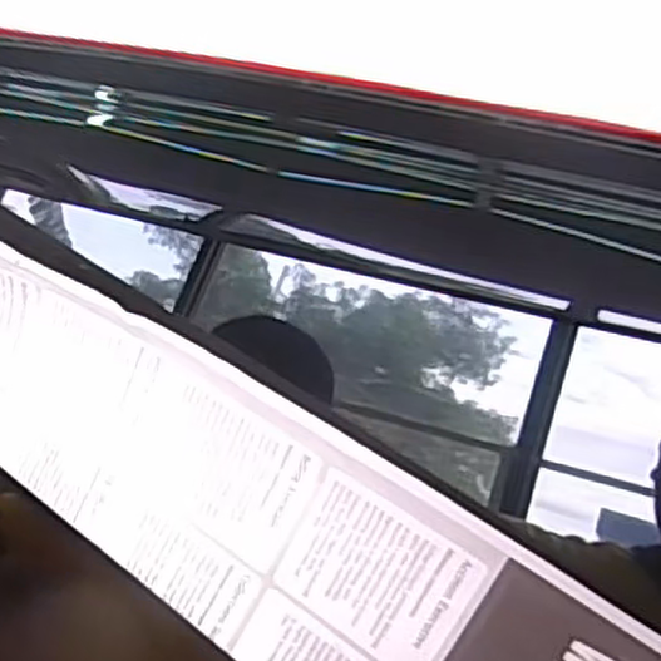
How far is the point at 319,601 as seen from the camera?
40.5cm

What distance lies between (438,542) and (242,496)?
93 mm

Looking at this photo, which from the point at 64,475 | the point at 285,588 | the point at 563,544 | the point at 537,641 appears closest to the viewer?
the point at 537,641

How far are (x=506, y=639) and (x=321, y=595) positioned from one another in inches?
3.16

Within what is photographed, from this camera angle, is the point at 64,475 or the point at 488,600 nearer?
the point at 488,600

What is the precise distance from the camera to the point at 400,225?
28.72 inches

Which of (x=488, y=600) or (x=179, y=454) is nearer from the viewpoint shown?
(x=488, y=600)

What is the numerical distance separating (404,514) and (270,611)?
0.085 m

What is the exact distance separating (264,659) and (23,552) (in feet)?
1.987

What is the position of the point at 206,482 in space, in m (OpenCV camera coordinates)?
(-0.060, 0.073, 0.423)

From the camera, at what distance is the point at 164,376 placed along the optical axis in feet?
1.396

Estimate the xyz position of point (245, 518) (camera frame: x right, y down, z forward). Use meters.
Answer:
(-0.041, 0.089, 0.417)

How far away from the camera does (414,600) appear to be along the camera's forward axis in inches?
15.26

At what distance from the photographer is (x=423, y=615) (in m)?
0.387

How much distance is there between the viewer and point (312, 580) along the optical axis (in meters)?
0.406

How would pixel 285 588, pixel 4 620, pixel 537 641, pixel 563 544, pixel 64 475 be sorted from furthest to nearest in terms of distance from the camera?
1. pixel 4 620
2. pixel 563 544
3. pixel 64 475
4. pixel 285 588
5. pixel 537 641

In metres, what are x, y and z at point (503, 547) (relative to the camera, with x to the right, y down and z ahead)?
(0.067, 0.086, 0.367)

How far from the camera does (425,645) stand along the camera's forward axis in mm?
387

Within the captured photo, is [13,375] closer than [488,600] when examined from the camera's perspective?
No

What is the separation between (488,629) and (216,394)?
15.3 centimetres

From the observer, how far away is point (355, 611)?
1.307 ft

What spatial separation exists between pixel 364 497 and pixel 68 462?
163mm

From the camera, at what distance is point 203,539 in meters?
0.427
